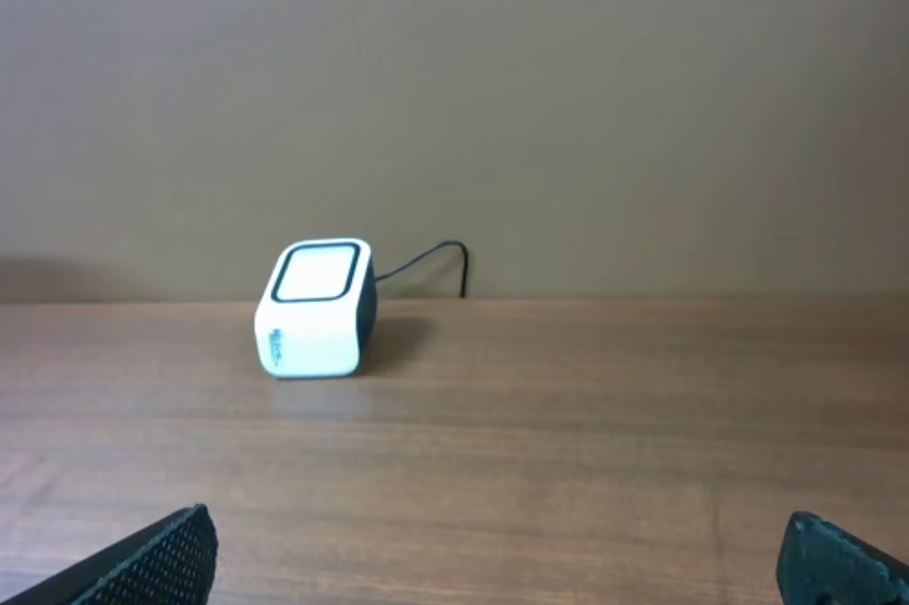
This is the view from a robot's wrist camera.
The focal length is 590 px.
1. Is the white barcode scanner near (315, 315) leftwards compared to the claw? (Y/N)
Y
2. Along the approach axis, how far is the white barcode scanner near (315, 315) ahead of the jaws? Measure in millimeters.
Roughly 373 millimeters ahead of the tips.
